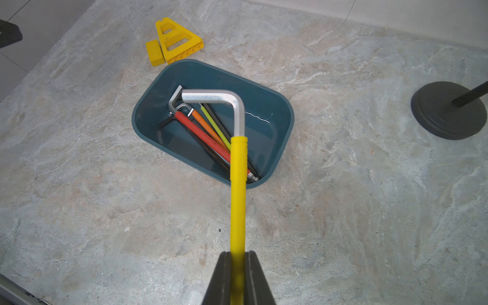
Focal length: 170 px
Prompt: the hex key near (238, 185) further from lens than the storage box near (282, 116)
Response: no

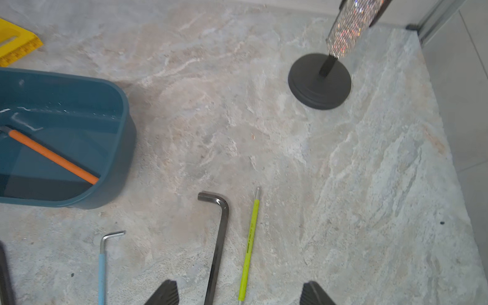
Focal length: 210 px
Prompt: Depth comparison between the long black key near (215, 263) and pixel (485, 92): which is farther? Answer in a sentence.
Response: For the long black key near (215, 263) versus pixel (485, 92), the deeper object is pixel (485, 92).

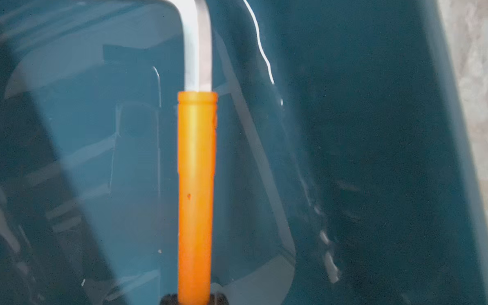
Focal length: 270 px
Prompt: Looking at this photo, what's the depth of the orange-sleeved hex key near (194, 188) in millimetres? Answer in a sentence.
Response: By my estimate, the orange-sleeved hex key near (194, 188) is 75 millimeters from the camera.

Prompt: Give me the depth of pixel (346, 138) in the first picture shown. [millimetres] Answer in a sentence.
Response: The scene depth at pixel (346, 138) in the first picture shown is 322 millimeters.

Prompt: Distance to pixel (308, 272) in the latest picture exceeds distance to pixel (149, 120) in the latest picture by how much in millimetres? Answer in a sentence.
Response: Relative to the camera, pixel (308, 272) in the latest picture is deeper than pixel (149, 120) in the latest picture by 37 millimeters.

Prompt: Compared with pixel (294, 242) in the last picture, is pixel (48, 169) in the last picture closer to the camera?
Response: yes

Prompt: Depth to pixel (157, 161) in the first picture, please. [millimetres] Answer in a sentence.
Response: The camera is separated from pixel (157, 161) in the first picture by 327 millimeters.

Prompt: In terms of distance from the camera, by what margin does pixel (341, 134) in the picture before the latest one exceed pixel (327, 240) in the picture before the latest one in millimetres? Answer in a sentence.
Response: The additional distance from the camera to pixel (341, 134) in the picture before the latest one, beyond pixel (327, 240) in the picture before the latest one, is 79 millimeters.

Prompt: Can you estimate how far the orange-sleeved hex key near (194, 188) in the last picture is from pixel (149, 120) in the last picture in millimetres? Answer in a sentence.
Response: As the crow flies, pixel (149, 120) in the last picture to the orange-sleeved hex key near (194, 188) in the last picture is 56 millimeters.

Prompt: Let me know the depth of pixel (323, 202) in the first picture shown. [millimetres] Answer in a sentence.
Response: The range from the camera to pixel (323, 202) in the first picture shown is 286 millimeters.

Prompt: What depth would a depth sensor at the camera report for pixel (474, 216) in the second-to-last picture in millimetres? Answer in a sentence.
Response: Pixel (474, 216) in the second-to-last picture sits 314 millimeters from the camera.

